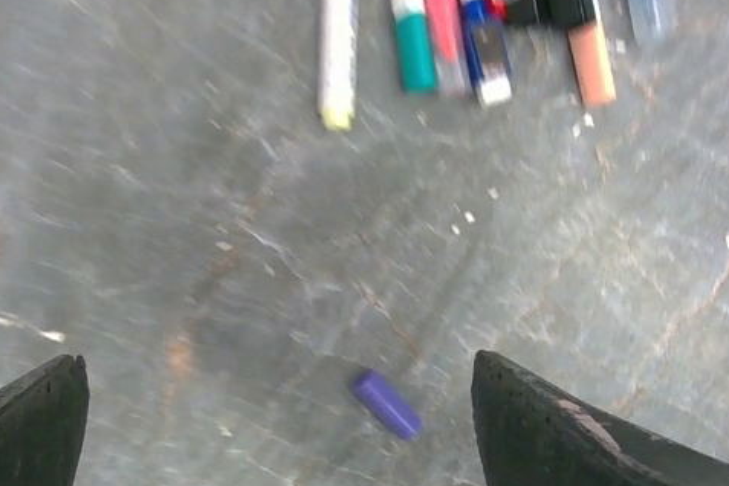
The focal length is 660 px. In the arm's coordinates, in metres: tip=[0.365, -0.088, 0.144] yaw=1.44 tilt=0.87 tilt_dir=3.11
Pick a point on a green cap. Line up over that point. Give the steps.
Green cap: pixel (411, 26)
Going straight down, the gripper lands at: (317, 321)
Offset right in the image ≈ 0.039 m
Offset up in the image ≈ 0.117 m
Image right, in the arm's axes = (cos(yaw), sin(yaw)) = (cos(1.44), sin(1.44)) = (0.130, 0.991)
Image up, in the arm's axes = (-sin(yaw), cos(yaw)) = (-0.991, 0.130)
Move = offset right * image right + offset up * image up = 0.039 * (0.130, 0.991) + 0.117 * (-0.991, 0.130) = (-0.111, 0.054) m
New position = tip + move = (0.365, -0.088) + (-0.111, 0.054) = (0.254, -0.034) m
Distance to move = sqrt((-0.111)^2 + 0.054^2) = 0.123 m
Lined up before moving (within 0.02 m)? 0.123 >= 0.02, so no
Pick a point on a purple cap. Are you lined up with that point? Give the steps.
Purple cap: pixel (372, 388)
Going straight down, the gripper lands at: (317, 321)
Offset right in the image ≈ 0.023 m
Offset up in the image ≈ -0.027 m
Image right, in the arm's axes = (cos(yaw), sin(yaw)) = (cos(1.44), sin(1.44)) = (0.130, 0.991)
Image up, in the arm's axes = (-sin(yaw), cos(yaw)) = (-0.991, 0.130)
Move = offset right * image right + offset up * image up = 0.023 * (0.130, 0.991) + (-0.027) * (-0.991, 0.130) = (0.030, 0.019) m
New position = tip + move = (0.365, -0.088) + (0.030, 0.019) = (0.395, -0.069) m
Distance to move = sqrt(0.030^2 + 0.019^2) = 0.036 m
Lined up (within 0.02 m)? 0.036 >= 0.02, so no
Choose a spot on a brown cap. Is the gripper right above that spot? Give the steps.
Brown cap: pixel (587, 38)
Going straight down, the gripper lands at: (317, 321)
Offset right in the image ≈ 0.107 m
Offset up in the image ≈ 0.110 m
Image right, in the arm's axes = (cos(yaw), sin(yaw)) = (cos(1.44), sin(1.44)) = (0.130, 0.991)
Image up, in the arm's axes = (-sin(yaw), cos(yaw)) = (-0.991, 0.130)
Move = offset right * image right + offset up * image up = 0.107 * (0.130, 0.991) + 0.110 * (-0.991, 0.130) = (-0.095, 0.120) m
New position = tip + move = (0.365, -0.088) + (-0.095, 0.120) = (0.270, 0.032) m
Distance to move = sqrt((-0.095)^2 + 0.120^2) = 0.153 m
Lined up (within 0.02 m)? 0.153 >= 0.02, so no
